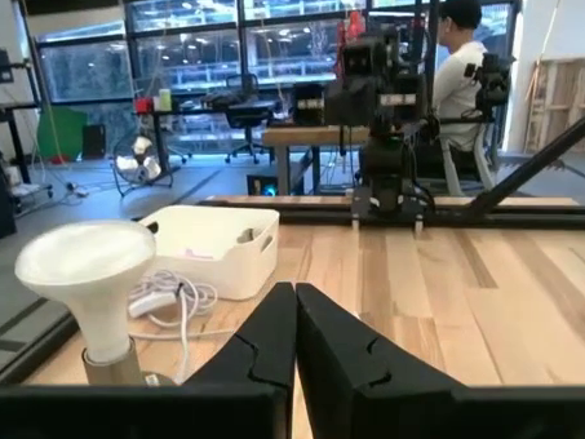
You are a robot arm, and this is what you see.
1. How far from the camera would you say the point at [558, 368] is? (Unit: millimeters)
401 millimeters
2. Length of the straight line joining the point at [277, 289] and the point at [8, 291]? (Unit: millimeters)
2782 millimeters
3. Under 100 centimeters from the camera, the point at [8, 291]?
no
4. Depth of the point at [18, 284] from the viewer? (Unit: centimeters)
236.2 centimeters
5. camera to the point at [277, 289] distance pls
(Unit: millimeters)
101 millimeters
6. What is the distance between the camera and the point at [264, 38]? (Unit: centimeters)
434.6 centimeters
